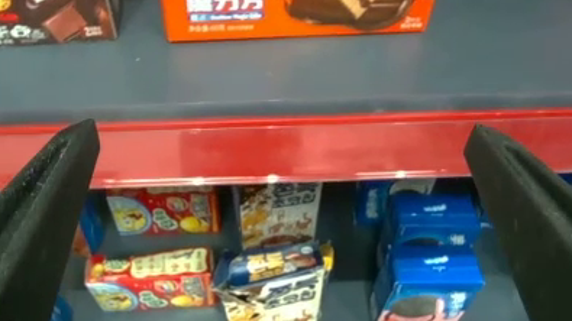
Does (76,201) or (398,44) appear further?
(398,44)

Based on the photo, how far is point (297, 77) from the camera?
0.959 feet

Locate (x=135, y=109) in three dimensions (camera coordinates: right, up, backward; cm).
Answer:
(-8.8, 3.0, -26.9)

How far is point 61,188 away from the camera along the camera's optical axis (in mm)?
97

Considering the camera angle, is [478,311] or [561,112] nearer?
[561,112]

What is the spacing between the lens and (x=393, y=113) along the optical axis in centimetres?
28.5

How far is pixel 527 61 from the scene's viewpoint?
31.8 centimetres

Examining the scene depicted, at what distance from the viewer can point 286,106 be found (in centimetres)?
27.7

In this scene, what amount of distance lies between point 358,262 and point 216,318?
0.696 ft

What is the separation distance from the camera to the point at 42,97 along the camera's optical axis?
273 millimetres

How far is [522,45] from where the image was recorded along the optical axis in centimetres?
32.9

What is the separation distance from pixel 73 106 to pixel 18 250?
21.0cm

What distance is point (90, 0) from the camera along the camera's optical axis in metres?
0.291

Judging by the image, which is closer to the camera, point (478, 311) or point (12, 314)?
point (12, 314)

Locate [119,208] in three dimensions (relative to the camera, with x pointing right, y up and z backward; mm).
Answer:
(-232, -67, -639)

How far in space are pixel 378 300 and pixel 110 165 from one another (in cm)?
41.8

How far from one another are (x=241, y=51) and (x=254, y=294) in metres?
0.274

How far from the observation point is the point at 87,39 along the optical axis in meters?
0.311

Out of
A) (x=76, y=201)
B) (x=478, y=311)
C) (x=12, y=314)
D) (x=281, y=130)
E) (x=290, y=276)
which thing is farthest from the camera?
(x=478, y=311)

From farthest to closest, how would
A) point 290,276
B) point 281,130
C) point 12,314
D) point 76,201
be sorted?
1. point 290,276
2. point 281,130
3. point 76,201
4. point 12,314

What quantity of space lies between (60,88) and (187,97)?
3.16 inches

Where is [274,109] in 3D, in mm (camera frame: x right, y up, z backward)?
(-8, 30, -277)

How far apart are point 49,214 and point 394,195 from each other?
547 millimetres
